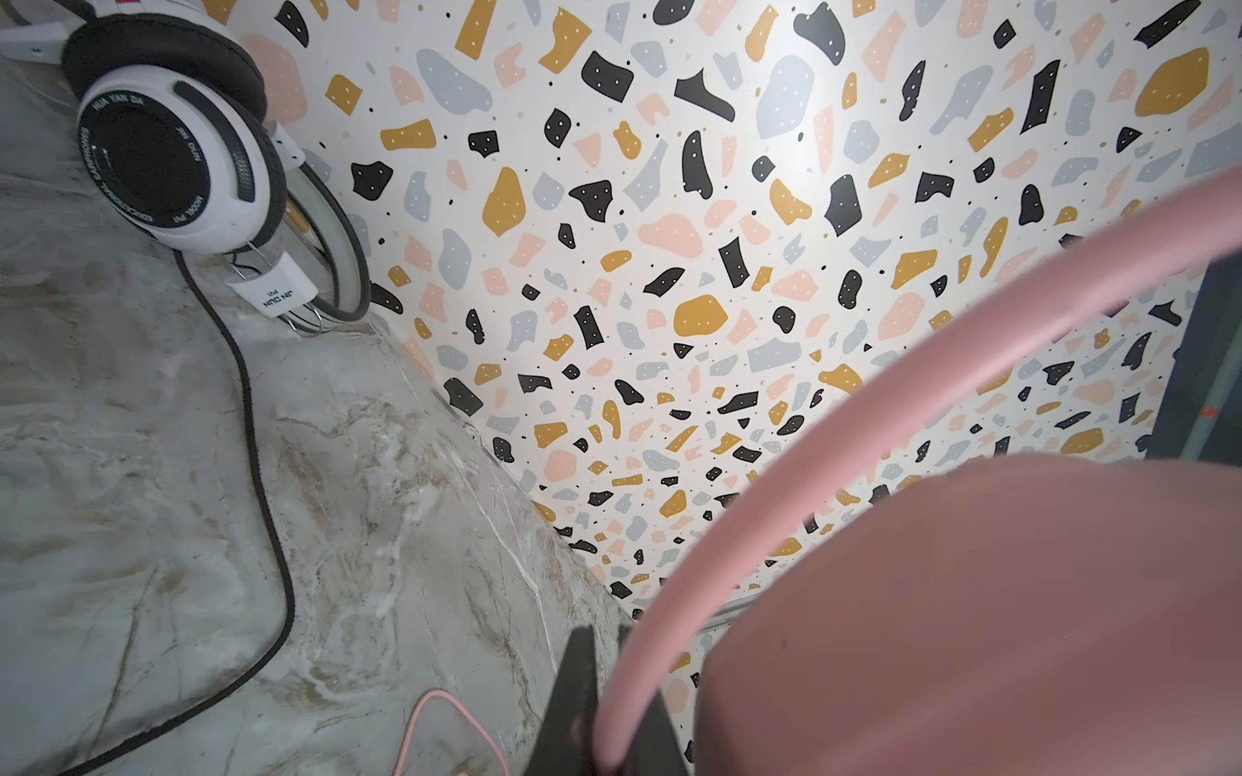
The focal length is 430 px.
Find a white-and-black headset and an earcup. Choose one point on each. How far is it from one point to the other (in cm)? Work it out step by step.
White-and-black headset: at (200, 173), depth ~ 26.0 cm
Earcup: at (114, 41), depth ~ 24.7 cm
Gap in the image plane ~ 7.2 cm
Depth gap = 26.0 - 24.7 = 1.3 cm
Total distance = sqrt(gap in the image plane**2 + depth gap**2) = sqrt(7.2**2 + 1.3**2) = 7.3 cm
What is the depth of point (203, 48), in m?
0.271
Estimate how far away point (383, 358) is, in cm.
46.9
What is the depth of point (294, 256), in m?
0.406
